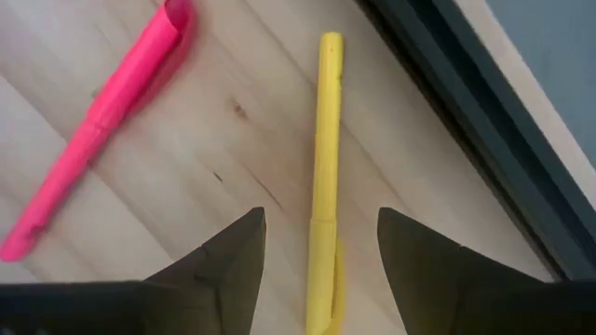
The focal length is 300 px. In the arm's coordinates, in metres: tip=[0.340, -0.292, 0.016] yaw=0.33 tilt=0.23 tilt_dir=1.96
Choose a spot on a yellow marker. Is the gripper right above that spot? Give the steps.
Yellow marker: at (324, 167)
Spot straight below the gripper: (320, 208)
Gap right in the picture ≈ 0.000 m
Gap up in the picture ≈ 0.017 m
Picture right, in the arm's axes = (cos(yaw), sin(yaw)) = (cos(0.33), sin(0.33)) = (0.946, 0.324)
Picture up, in the arm's axes = (-sin(yaw), cos(yaw)) = (-0.324, 0.946)
Move = gap right × picture right + gap up × picture up = 0.000 × (0.946, 0.324) + 0.017 × (-0.324, 0.946) = (-0.006, 0.016) m
New position = tip + move = (0.340, -0.292) + (-0.006, 0.016) = (0.334, -0.276) m
Length of the move = √((-0.006)² + 0.016²) = 0.017 m
Lined up (within 0.02 m)? 0.017 < 0.02, so yes
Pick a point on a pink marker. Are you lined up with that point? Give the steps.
Pink marker: at (103, 121)
Spot straight below the gripper: (320, 208)
Gap right in the picture ≈ -0.088 m
Gap up in the picture ≈ 0.036 m
Picture right, in the arm's axes = (cos(yaw), sin(yaw)) = (cos(0.33), sin(0.33)) = (0.946, 0.324)
Picture up, in the arm's axes = (-sin(yaw), cos(yaw)) = (-0.324, 0.946)
Move = gap right × picture right + gap up × picture up = -0.088 × (0.946, 0.324) + 0.036 × (-0.324, 0.946) = (-0.095, 0.006) m
New position = tip + move = (0.340, -0.292) + (-0.095, 0.006) = (0.245, -0.286) m
Length of the move = √((-0.095)² + 0.006²) = 0.095 m
Lined up (within 0.02 m)? 0.095 ≥ 0.02, so no
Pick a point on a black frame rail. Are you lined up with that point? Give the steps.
Black frame rail: at (484, 111)
Spot straight below the gripper: (320, 208)
Gap right in the picture ≈ 0.061 m
Gap up in the picture ≈ 0.040 m
Picture right, in the arm's axes = (cos(yaw), sin(yaw)) = (cos(0.33), sin(0.33)) = (0.946, 0.324)
Picture up, in the arm's axes = (-sin(yaw), cos(yaw)) = (-0.324, 0.946)
Move = gap right × picture right + gap up × picture up = 0.061 × (0.946, 0.324) + 0.040 × (-0.324, 0.946) = (0.045, 0.058) m
New position = tip + move = (0.340, -0.292) + (0.045, 0.058) = (0.385, -0.234) m
Length of the move = √(0.045² + 0.058²) = 0.073 m
Lined up (within 0.02 m)? 0.073 ≥ 0.02, so no
